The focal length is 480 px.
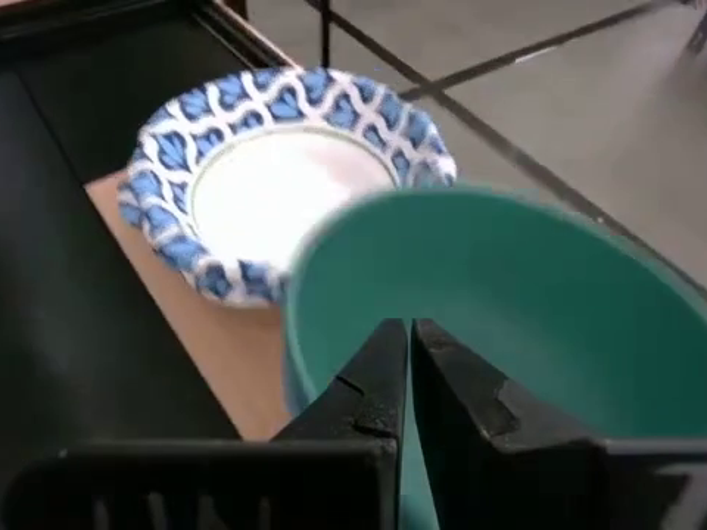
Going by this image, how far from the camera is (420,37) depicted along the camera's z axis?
2.309 metres

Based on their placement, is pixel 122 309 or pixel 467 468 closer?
pixel 467 468

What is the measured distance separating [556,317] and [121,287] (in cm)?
27.9

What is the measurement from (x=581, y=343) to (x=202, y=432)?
20.6cm

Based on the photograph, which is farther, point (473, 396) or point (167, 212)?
point (167, 212)

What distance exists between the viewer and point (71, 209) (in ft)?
1.237

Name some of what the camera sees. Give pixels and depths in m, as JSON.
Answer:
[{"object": "blue-patterned white bowl", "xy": [279, 162], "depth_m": 0.340}]

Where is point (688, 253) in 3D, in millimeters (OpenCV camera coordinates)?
(1094, -36, 1517)

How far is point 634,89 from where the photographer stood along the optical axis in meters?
2.095

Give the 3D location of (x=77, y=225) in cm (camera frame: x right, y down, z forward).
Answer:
(-20.7, -2.9, 36.7)

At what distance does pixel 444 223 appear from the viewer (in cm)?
19.7

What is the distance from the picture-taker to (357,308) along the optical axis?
0.635 ft

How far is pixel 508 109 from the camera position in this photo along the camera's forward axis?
1.961 meters

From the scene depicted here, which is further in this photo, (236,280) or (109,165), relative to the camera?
(109,165)

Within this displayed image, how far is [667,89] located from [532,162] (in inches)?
36.57

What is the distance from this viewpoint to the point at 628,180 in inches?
67.81

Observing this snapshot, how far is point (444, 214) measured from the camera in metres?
0.195

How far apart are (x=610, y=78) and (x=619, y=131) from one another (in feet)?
1.322
